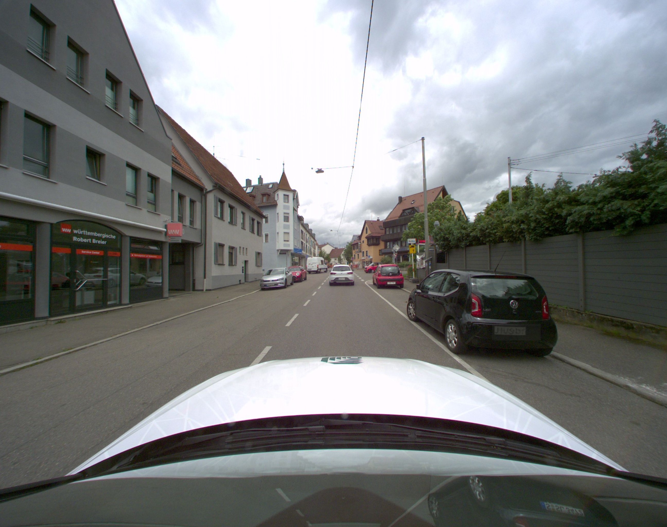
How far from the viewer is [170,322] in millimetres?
7642

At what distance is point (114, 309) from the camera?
29.7ft

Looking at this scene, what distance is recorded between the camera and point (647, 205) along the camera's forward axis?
459cm

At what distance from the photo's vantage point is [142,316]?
8303 mm

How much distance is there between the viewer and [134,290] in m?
10.3

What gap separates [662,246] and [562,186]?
345cm

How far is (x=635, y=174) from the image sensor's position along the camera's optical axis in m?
4.81

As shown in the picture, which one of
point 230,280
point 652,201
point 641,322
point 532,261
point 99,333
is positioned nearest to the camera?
point 652,201

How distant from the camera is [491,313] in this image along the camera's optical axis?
4.05 meters

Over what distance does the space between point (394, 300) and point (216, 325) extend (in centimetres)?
676

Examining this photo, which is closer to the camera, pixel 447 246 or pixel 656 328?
pixel 656 328

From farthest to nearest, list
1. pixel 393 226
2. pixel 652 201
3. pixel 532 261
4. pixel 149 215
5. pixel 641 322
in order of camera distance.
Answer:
pixel 393 226 → pixel 149 215 → pixel 532 261 → pixel 641 322 → pixel 652 201

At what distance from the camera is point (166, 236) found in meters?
12.0

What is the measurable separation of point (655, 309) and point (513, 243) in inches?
153

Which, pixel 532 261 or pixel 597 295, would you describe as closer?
pixel 597 295

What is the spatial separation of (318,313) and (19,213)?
8289 mm

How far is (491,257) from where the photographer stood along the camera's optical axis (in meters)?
9.32

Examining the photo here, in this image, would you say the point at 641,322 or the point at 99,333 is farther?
the point at 99,333

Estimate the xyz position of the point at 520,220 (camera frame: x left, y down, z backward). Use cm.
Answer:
(-554, -125, -760)

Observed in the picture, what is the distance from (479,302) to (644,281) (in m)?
3.49

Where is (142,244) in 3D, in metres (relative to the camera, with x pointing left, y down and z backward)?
(8.76, -0.79, -11.20)

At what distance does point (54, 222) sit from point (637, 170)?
558 inches

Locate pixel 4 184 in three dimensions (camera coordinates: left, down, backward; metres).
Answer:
(8.32, -1.92, -6.22)
